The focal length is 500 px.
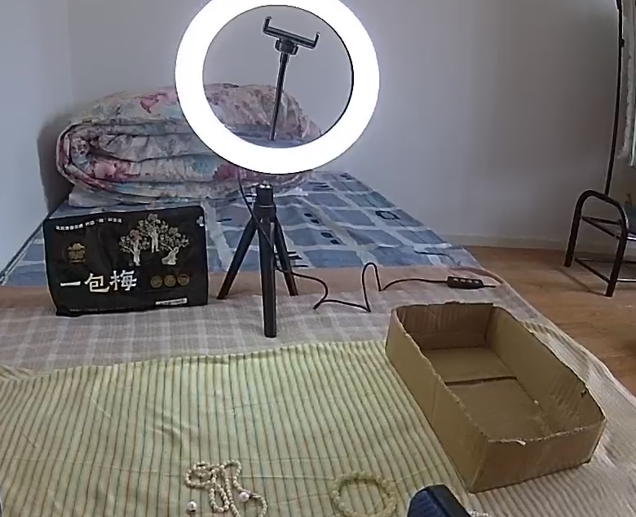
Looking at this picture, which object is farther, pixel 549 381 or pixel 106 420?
pixel 549 381

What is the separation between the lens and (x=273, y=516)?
37.4 centimetres

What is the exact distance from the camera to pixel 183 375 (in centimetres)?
55.1

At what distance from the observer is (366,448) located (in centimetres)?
46.5

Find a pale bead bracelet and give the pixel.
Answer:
(364, 497)

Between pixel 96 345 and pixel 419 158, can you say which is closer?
pixel 96 345

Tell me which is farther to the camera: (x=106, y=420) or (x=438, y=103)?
(x=438, y=103)

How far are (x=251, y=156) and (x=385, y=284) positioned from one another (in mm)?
344

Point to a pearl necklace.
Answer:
(225, 485)

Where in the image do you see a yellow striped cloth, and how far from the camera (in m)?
[75,448], 0.411 m

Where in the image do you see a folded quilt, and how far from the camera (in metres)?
(163, 148), 1.325 metres

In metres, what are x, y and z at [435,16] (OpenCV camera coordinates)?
(0.526, -0.998, 1.878)

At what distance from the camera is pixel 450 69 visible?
1973 millimetres

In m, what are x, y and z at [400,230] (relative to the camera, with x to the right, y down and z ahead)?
(0.213, -0.075, 1.282)

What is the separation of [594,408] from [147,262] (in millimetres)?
606

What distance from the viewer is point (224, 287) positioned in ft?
2.53

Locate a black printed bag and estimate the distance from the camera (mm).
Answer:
(125, 269), 681 mm

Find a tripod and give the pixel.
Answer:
[273, 72]

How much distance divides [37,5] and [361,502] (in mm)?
1430

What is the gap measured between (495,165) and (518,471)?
1.96m

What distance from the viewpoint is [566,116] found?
7.089ft

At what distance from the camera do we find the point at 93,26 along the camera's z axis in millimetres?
1569

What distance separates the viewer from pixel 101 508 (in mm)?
351
